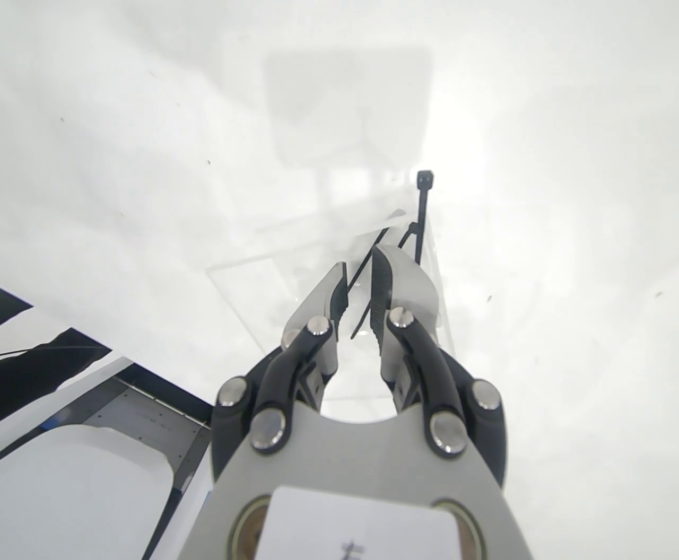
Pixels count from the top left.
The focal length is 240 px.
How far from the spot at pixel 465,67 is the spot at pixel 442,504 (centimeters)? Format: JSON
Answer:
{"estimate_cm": 13.1}
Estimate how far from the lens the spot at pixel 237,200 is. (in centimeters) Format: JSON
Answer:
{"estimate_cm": 12.7}
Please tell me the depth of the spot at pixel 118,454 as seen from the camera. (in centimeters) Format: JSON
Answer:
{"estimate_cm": 23.6}
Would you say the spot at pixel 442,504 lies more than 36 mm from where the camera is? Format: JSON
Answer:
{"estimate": true}
